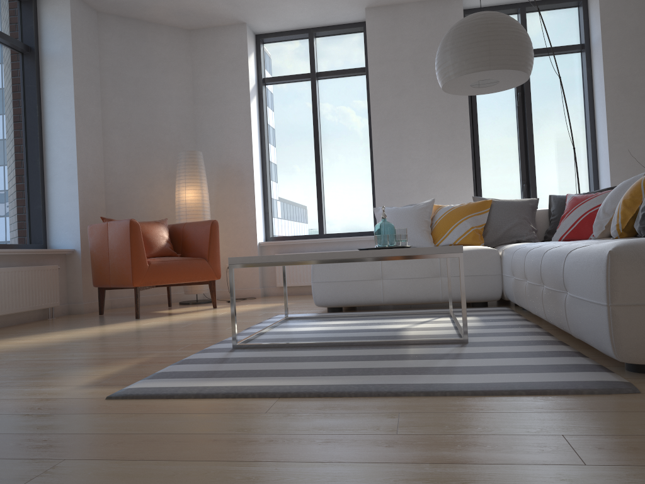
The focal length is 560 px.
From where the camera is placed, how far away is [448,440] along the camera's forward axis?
1279 millimetres

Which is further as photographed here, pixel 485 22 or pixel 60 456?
pixel 485 22

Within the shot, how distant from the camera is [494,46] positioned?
325 cm

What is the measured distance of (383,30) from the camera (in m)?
5.85

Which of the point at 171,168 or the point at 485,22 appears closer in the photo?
the point at 485,22

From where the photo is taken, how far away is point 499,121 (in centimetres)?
609

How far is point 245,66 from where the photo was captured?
6.10m

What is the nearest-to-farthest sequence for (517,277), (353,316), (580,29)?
(517,277)
(353,316)
(580,29)

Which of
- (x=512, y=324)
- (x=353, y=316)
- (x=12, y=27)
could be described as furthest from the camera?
(x=12, y=27)

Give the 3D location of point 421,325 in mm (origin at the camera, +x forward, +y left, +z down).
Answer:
(3106, -548, 464)

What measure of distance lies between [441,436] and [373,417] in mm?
228

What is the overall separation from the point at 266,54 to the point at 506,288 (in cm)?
424

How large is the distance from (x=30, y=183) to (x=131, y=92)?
1391 mm

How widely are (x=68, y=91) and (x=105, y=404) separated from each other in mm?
4255

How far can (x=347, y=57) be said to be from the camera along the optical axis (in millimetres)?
6386

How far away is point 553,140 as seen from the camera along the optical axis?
6.00 meters

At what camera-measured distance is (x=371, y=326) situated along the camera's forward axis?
10.4 feet

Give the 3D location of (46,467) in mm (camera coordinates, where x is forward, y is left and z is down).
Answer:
(1236, 611, 499)

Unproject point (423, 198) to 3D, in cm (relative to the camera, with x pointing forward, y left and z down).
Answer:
(576, -104, -45)

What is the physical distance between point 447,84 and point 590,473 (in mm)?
2867

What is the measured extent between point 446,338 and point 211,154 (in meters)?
4.29

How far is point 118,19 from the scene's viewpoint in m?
5.76

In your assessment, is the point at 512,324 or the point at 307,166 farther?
the point at 307,166
